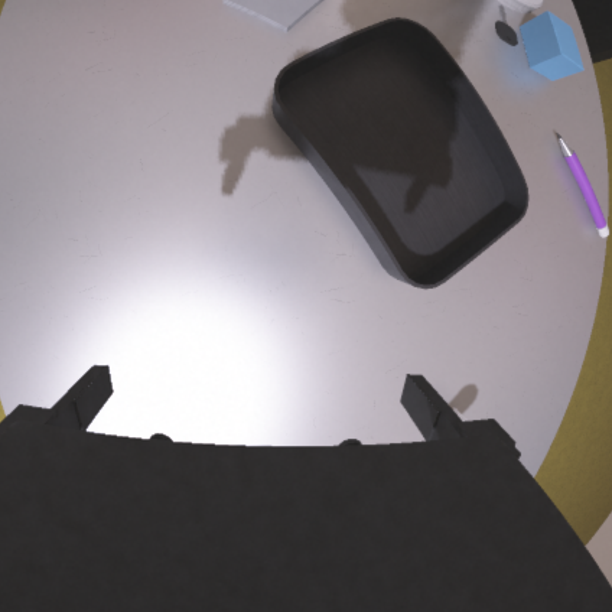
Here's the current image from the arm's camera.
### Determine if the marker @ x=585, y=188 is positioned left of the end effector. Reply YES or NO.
NO

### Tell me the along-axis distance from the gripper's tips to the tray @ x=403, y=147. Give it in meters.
0.110 meters along the approach axis.

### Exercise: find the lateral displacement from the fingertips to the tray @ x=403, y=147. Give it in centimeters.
Maybe 9.3 centimeters right.

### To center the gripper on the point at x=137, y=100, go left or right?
That's left.

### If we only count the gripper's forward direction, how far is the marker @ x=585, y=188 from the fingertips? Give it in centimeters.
10.6 centimeters more.

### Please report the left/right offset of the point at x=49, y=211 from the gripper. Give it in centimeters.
Just about 14.9 centimeters left.

